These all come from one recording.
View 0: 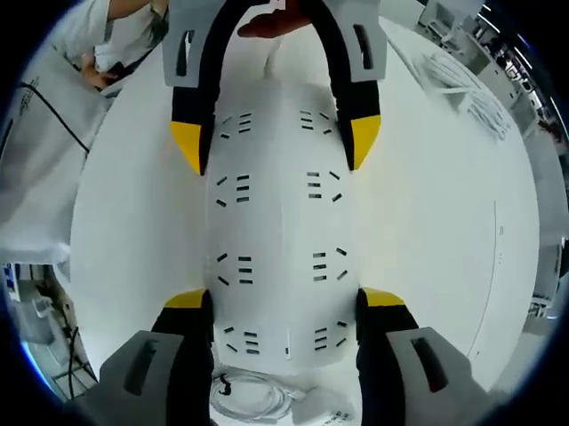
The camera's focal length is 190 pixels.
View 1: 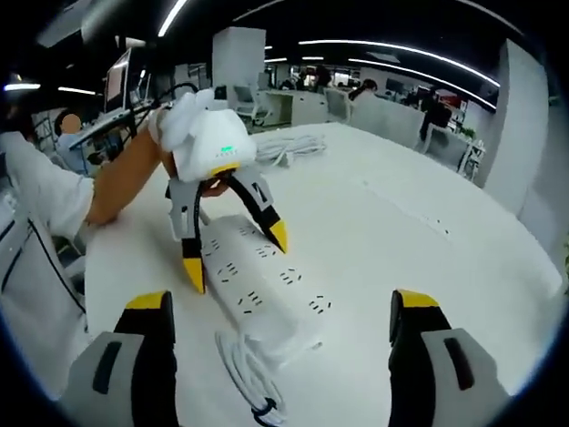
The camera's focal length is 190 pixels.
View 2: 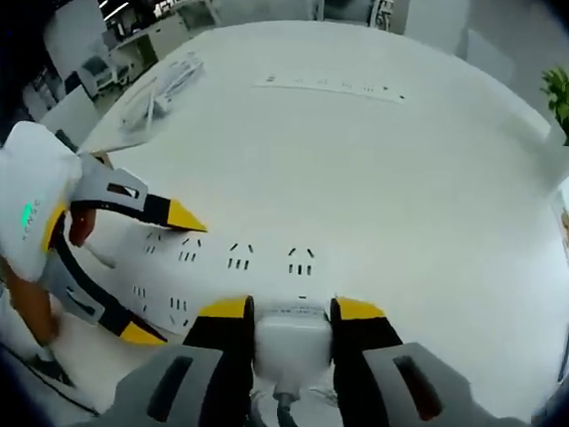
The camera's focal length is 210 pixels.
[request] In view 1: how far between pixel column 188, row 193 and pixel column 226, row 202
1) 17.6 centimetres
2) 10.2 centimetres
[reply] 1
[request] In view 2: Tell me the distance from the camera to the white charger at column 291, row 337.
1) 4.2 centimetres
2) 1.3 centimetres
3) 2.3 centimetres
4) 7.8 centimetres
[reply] 4
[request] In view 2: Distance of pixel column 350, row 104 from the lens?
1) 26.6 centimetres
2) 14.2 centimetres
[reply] 1
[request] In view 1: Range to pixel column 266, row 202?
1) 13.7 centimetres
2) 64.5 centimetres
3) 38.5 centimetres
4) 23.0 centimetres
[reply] 4
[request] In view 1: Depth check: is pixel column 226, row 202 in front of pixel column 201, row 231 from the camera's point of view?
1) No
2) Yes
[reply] 1
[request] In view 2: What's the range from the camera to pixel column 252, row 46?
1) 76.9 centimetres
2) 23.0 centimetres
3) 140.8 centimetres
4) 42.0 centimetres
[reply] 4
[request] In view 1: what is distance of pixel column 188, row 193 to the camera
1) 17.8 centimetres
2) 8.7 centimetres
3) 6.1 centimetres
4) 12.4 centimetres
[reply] 1
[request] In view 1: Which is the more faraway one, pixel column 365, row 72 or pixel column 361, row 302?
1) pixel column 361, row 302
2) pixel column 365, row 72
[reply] 2
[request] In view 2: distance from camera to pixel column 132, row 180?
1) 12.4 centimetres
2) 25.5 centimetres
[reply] 1
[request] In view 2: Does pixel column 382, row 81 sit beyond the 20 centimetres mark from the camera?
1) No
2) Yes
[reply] 2
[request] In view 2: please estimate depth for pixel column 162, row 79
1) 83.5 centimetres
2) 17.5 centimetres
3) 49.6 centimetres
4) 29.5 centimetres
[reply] 4
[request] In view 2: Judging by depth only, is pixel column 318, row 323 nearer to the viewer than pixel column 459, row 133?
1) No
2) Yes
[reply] 2
